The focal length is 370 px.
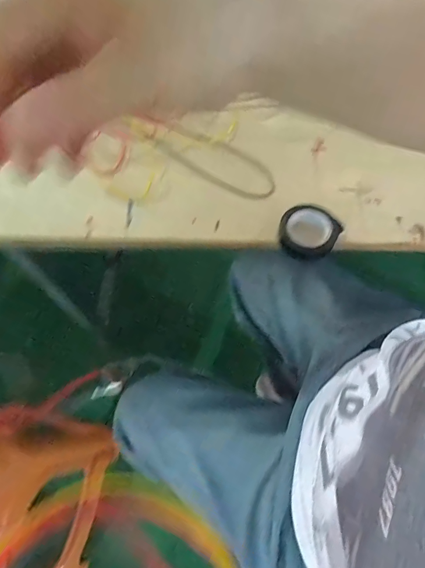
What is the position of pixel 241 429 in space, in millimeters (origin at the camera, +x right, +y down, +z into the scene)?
(37, 184, 468)

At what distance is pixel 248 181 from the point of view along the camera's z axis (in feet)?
1.399

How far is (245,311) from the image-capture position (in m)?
0.631

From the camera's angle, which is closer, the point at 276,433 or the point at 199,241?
the point at 199,241

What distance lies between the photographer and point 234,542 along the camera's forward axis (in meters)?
0.404

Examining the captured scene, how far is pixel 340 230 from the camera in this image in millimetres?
393

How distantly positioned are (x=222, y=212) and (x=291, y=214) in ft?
0.249

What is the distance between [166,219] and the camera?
40.4cm

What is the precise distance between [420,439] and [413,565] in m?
0.051

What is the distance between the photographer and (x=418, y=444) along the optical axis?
0.173 metres

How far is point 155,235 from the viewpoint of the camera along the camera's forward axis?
1.307 feet

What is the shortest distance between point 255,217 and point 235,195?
0.115 ft

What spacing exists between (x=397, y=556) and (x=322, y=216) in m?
0.299

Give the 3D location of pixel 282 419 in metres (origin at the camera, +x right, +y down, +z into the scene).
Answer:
(0.091, 0.176, 0.482)

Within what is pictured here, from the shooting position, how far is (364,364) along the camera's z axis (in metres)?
0.365

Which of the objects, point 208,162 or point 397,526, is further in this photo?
point 208,162

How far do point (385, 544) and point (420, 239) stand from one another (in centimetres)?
31.2

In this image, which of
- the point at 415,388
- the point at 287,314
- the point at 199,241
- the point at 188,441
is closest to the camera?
the point at 415,388

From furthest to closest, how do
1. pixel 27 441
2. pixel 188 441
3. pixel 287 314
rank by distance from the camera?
1. pixel 27 441
2. pixel 287 314
3. pixel 188 441

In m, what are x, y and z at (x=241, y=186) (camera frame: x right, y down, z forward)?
(0.034, -0.112, 0.425)

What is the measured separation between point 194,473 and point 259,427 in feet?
0.319

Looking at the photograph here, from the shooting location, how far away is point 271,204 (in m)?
0.422

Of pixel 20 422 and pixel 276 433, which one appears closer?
pixel 276 433
